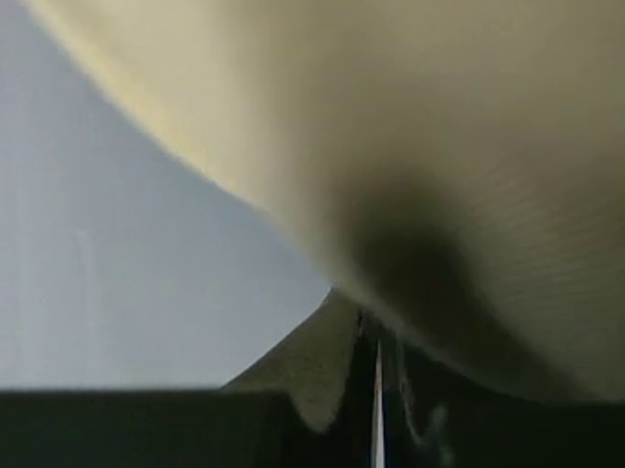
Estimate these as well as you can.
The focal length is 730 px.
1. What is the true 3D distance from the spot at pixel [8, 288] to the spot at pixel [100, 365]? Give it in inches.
1.4in
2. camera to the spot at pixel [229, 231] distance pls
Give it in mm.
235mm
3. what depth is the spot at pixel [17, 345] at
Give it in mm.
226mm
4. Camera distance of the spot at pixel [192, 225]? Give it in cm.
23.4cm
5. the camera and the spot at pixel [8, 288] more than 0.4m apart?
no
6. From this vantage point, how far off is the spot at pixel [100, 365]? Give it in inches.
9.0in
